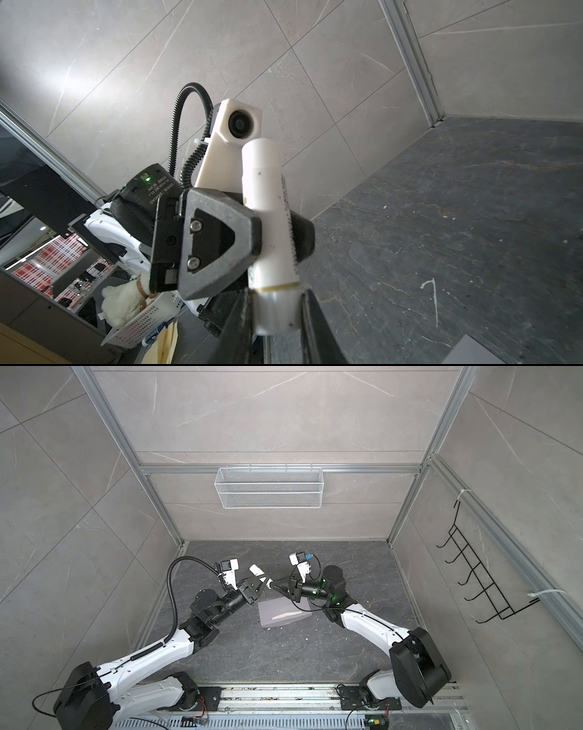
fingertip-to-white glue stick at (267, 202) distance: 1.7 inches.
